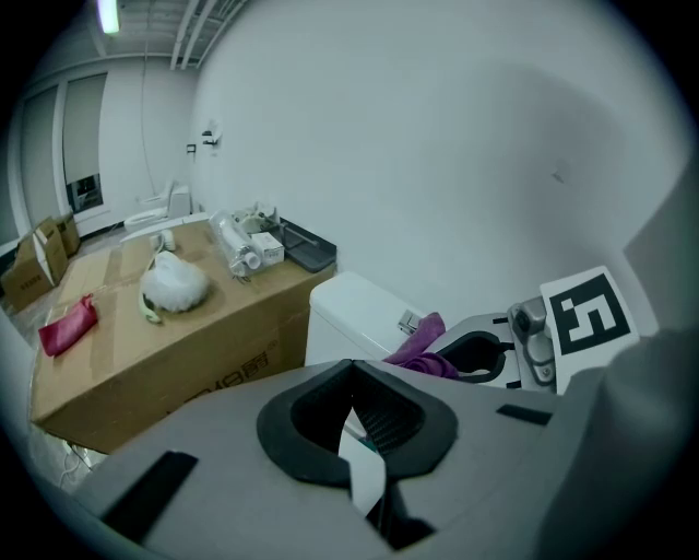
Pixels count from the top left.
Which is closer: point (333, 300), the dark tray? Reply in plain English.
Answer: Point (333, 300), by the look of it.
